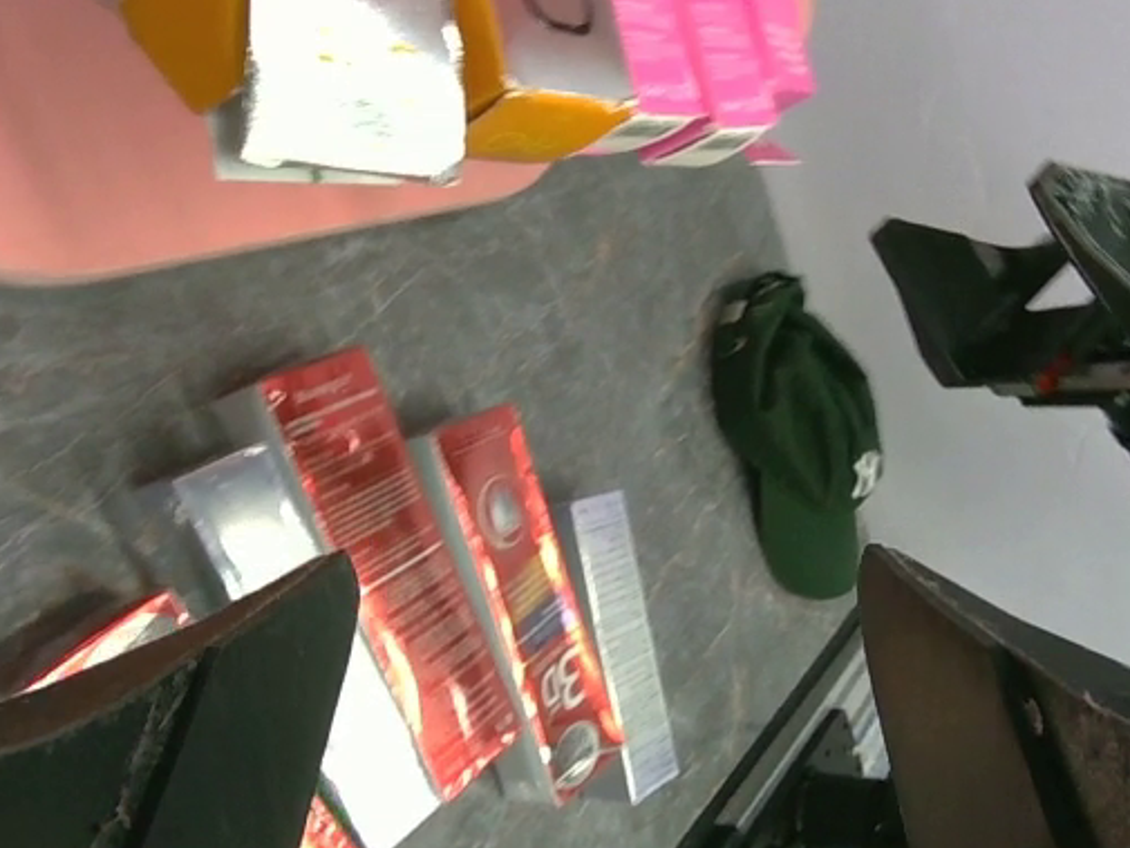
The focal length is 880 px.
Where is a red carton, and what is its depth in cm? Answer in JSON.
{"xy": [475, 462], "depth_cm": 41.3}
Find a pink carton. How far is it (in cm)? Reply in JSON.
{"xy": [714, 10], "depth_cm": 26.7}
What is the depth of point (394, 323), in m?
0.441
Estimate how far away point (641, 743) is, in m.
0.483
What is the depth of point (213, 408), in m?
0.361
